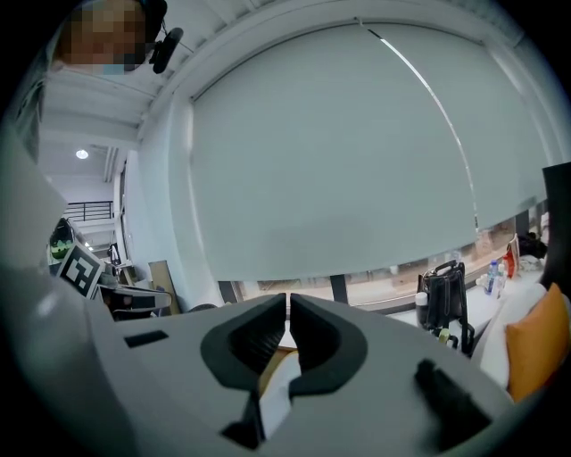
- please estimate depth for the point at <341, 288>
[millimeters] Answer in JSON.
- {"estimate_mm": 654}
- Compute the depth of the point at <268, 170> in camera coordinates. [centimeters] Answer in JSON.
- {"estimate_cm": 68.9}
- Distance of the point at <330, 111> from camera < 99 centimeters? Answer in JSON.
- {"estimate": true}
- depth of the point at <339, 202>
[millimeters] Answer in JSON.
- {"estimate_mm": 583}
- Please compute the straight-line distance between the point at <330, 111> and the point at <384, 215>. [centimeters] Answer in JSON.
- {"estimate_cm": 58.0}
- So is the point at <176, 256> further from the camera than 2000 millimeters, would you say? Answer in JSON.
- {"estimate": false}
